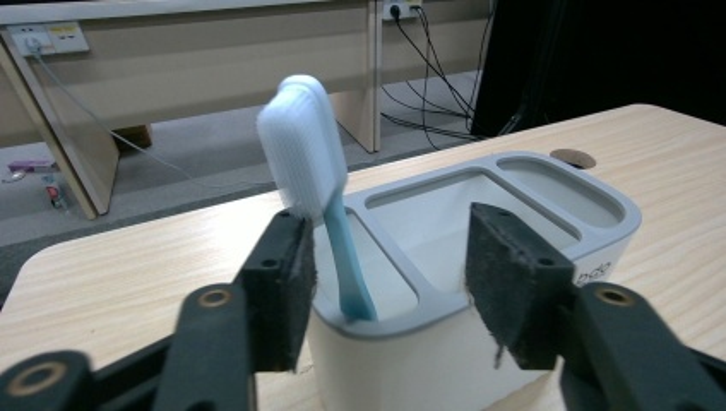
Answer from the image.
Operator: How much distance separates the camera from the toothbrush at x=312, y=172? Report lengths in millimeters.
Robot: around 90 mm
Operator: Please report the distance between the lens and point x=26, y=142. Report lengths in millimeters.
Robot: around 1178 mm
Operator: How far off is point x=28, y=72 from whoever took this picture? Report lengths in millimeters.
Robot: around 1082 mm
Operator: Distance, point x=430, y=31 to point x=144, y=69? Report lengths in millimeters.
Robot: around 1119 mm
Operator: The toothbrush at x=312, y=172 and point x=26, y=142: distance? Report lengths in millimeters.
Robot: around 1532 mm
